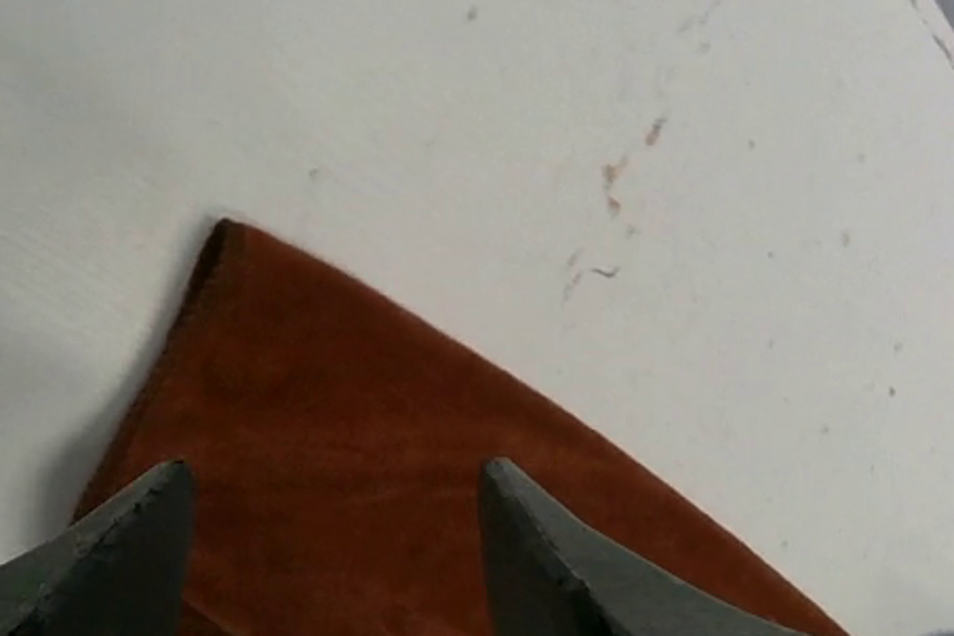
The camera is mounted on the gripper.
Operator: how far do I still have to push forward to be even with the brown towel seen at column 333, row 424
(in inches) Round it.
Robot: approximately 3 in
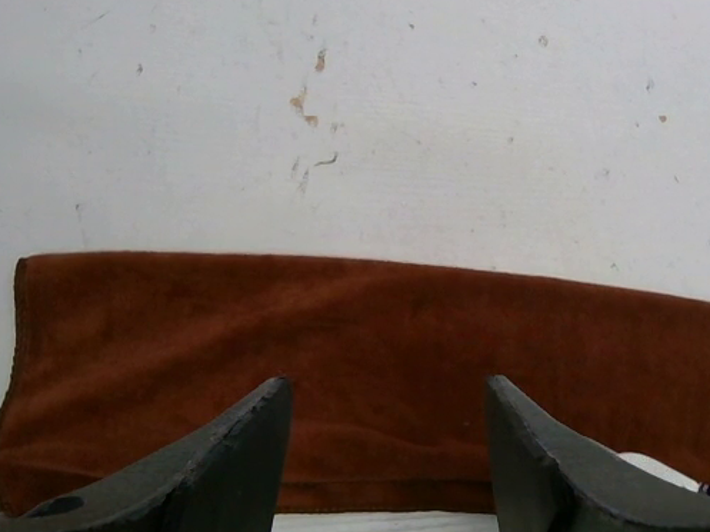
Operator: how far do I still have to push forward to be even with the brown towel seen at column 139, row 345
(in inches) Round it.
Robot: approximately 4 in
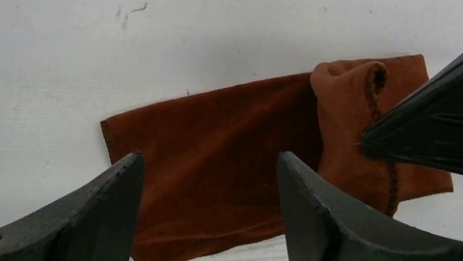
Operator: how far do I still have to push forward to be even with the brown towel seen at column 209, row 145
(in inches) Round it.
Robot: approximately 4 in
